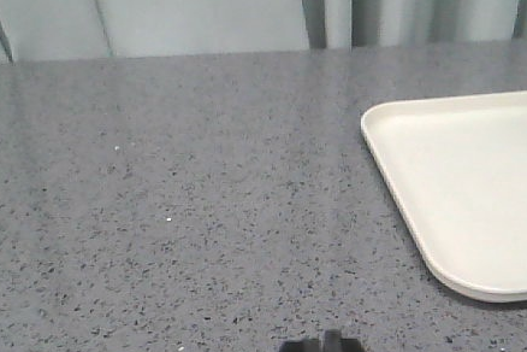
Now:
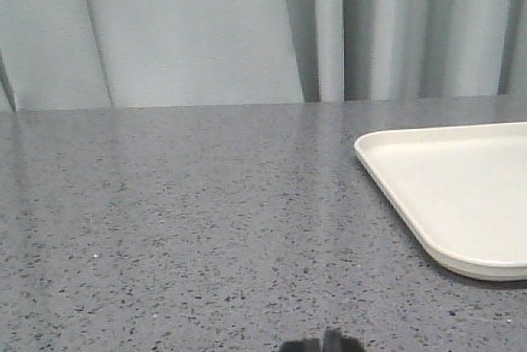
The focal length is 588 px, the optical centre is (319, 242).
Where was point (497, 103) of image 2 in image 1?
[511, 52]
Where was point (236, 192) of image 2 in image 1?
[241, 179]
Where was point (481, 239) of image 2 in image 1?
[483, 245]
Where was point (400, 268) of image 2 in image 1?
[401, 282]
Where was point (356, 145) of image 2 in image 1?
[363, 121]
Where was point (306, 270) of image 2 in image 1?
[310, 284]
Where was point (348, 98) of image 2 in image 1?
[355, 42]
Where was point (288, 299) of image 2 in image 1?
[292, 321]
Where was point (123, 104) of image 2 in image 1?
[122, 53]
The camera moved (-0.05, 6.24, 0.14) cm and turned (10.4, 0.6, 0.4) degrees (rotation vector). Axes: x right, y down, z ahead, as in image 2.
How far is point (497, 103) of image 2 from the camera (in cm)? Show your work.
In image 1: (511, 52)
Lens distortion: small
Without the rotation = (511, 52) rotated by (-10.4, -0.6, -0.4) degrees = (496, 164)
Parallax in y = 164 - 103 = 61 px
Pixels from centre = 164 - 242 = -78 px
Depth = (focal length * move down - pixels from centre * move ahead) / parallax = (588 * 6.24 - (-78) * 0.14) / 61 = (3669.12 - (-10.92)) / 61 = 3680.04 / 61 = 60.3 cm
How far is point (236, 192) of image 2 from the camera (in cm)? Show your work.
In image 1: (241, 179)
Lens distortion: small
Without the rotation = (241, 179) rotated by (-10.4, -0.6, -0.4) degrees = (235, 287)
Parallax in y = 287 - 192 = 95 px
Pixels from centre = 287 - 242 = 45 px
Depth = (focal length * move down - pixels from centre * move ahead) / parallax = (588 * 6.24 - 45 * 0.14) / 95 = (3669.12 - 6.3) / 95 = 3662.82 / 95 = 38.6 cm
